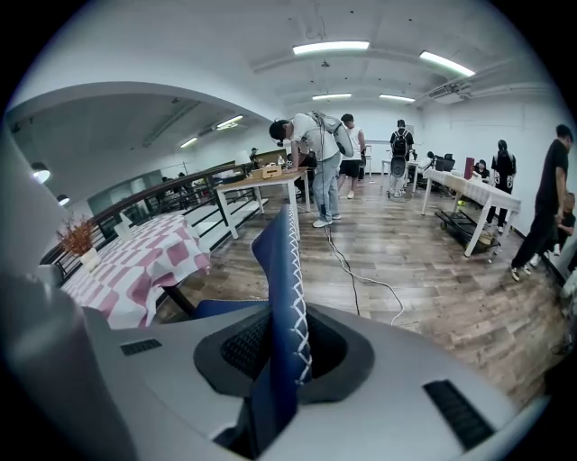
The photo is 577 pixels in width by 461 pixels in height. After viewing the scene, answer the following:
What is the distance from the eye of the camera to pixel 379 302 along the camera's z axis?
80.0cm

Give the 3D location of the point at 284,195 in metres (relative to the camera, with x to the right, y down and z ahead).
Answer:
(-0.119, -1.037, 3.514)

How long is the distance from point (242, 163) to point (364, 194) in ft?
8.673

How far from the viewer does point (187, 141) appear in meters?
4.534

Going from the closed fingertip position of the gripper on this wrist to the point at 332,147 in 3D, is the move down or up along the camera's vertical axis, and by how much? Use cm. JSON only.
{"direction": "up", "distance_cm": 106.0}

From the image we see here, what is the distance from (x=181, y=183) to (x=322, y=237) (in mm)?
1778

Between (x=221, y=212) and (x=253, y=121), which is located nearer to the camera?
(x=221, y=212)

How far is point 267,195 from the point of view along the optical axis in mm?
3785

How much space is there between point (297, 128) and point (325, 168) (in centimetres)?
56.6

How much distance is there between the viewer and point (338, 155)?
144.6 cm

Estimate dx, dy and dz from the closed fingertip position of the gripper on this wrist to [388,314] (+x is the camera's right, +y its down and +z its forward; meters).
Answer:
(0.661, 0.474, 0.599)

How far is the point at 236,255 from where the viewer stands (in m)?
1.515

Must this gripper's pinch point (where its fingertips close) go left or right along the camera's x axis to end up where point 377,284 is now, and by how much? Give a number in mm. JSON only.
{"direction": "right", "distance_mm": 695}

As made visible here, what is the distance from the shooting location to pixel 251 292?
41.11 inches

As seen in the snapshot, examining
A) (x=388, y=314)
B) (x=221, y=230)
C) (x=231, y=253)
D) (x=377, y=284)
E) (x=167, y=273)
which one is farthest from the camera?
(x=221, y=230)

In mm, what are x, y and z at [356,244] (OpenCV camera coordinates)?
(729, 102, 1380)

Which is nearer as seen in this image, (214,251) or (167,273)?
(167,273)

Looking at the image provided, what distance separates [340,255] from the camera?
50.40 inches

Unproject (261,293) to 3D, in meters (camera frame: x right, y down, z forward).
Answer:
(-0.223, 0.464, 1.028)

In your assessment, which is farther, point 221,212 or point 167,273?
point 221,212

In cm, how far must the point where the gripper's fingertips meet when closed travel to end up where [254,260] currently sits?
134.9

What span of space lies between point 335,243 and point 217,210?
168.6 cm

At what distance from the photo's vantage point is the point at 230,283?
115.5 centimetres

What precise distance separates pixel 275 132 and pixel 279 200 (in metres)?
1.926

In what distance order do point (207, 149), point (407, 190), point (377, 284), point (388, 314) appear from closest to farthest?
point (388, 314), point (377, 284), point (407, 190), point (207, 149)

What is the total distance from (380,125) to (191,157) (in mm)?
8247

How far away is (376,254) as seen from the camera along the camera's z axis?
1.199m
